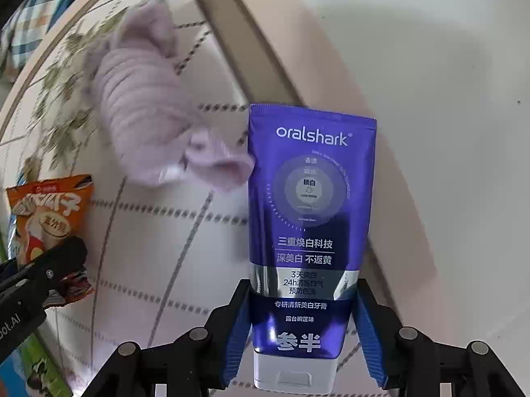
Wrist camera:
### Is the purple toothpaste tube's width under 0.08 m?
Yep

